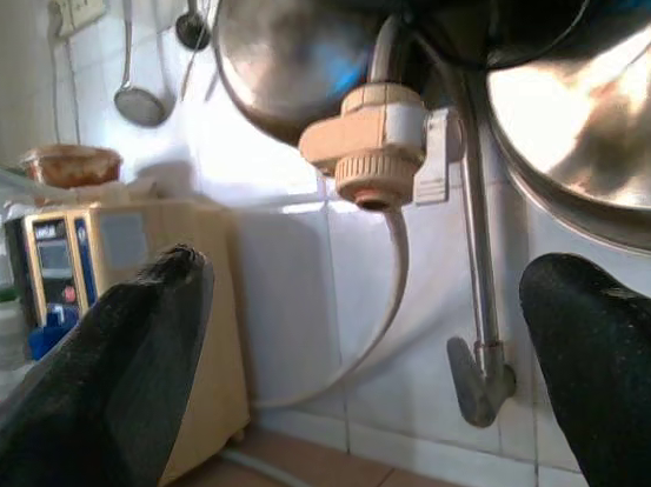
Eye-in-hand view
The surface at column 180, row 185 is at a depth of 605 mm.
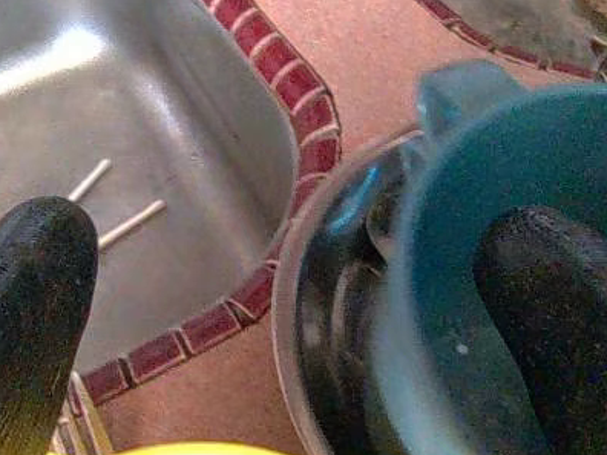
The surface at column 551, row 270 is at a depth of 85 mm.
